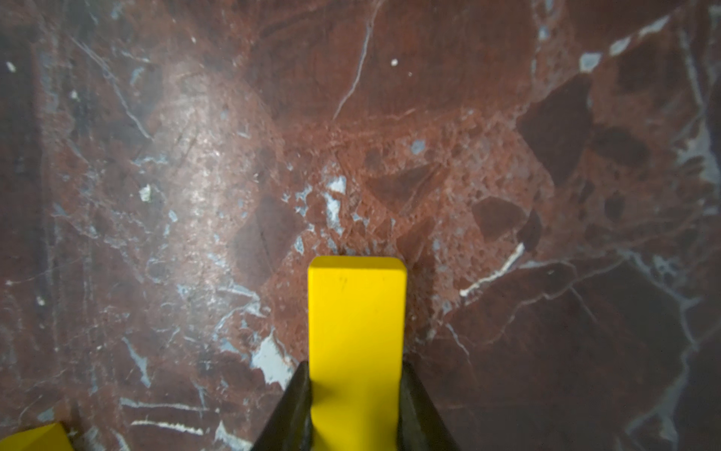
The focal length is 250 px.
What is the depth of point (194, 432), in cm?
10.8
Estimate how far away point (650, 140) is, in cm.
8.3
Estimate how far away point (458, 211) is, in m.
0.090
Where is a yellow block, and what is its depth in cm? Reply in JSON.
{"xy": [356, 287], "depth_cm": 7.6}
